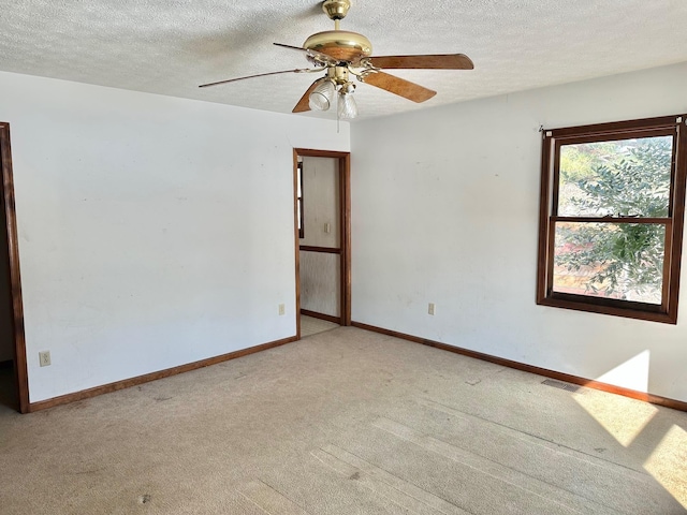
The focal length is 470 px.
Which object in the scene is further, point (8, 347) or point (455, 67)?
point (8, 347)

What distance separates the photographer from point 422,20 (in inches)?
86.4

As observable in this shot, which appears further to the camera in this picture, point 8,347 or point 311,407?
point 8,347

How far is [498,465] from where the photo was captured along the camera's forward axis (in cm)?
251

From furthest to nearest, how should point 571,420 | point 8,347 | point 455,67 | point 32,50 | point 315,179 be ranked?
point 315,179 > point 8,347 > point 571,420 > point 32,50 > point 455,67

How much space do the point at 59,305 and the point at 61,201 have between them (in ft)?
2.39

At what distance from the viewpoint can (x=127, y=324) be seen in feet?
11.9

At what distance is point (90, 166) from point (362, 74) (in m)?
2.25

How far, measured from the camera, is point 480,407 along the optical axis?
3.23 meters

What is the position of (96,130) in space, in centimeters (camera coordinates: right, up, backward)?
(-179, 92, -337)

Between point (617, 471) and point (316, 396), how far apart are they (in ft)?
6.25

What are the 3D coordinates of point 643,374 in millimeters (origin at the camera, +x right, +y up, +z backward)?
(2102, -824, -3271)

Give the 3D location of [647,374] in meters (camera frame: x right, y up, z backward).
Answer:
(2.12, -0.82, -3.25)

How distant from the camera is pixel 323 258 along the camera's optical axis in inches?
223

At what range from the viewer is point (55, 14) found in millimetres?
2080

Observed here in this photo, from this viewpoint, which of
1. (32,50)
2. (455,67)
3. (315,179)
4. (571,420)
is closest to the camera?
(455,67)

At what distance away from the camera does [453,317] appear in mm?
4391

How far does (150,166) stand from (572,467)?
137 inches

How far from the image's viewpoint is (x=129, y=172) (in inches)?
140

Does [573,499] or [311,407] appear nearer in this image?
[573,499]

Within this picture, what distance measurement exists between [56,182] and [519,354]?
3.78 m

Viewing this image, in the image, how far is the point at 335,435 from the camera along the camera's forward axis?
284 cm

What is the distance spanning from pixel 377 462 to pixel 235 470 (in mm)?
760
